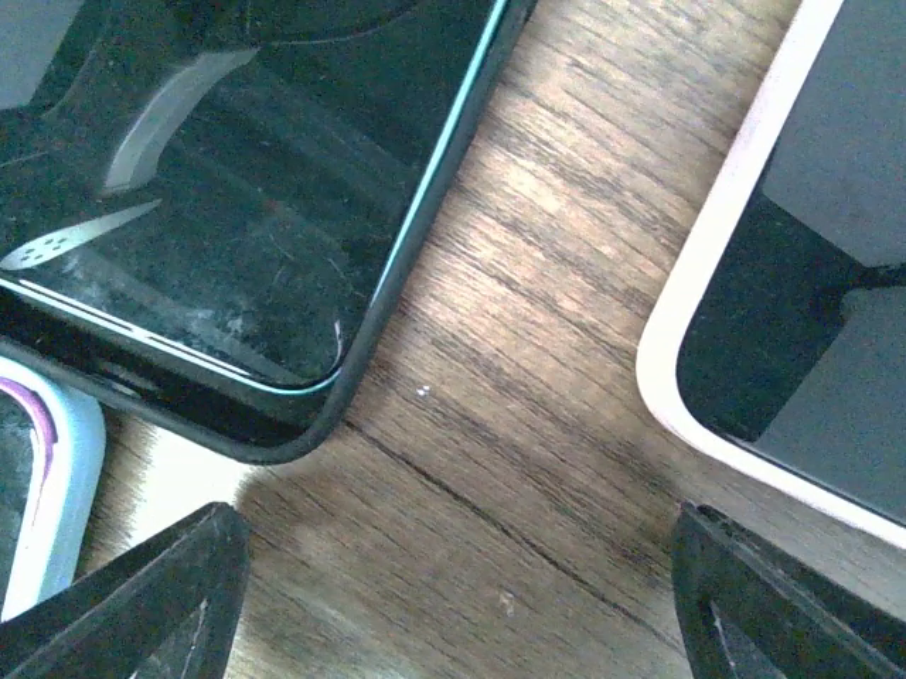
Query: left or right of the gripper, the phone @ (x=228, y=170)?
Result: Left.
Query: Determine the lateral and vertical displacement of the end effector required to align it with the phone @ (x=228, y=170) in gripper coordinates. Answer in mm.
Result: 41 mm to the left / 58 mm up.
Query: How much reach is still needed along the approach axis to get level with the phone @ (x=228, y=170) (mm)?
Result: 28 mm.
